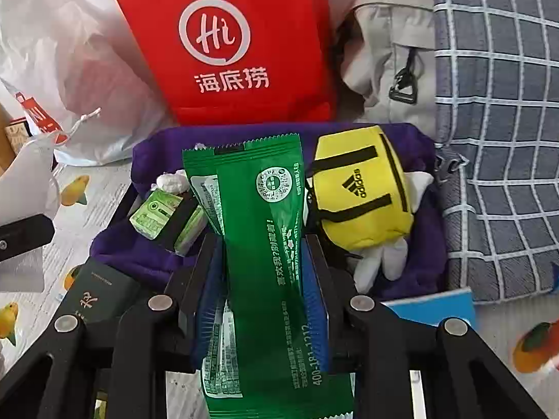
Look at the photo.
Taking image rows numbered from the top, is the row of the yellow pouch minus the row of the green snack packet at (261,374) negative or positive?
negative
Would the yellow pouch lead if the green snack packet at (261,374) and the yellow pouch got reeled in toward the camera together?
no
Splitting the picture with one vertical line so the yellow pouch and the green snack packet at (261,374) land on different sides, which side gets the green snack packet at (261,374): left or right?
left
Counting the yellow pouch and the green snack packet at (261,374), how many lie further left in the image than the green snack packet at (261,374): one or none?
none
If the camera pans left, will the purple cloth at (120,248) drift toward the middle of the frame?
yes
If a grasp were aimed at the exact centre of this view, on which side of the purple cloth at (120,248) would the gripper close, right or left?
right
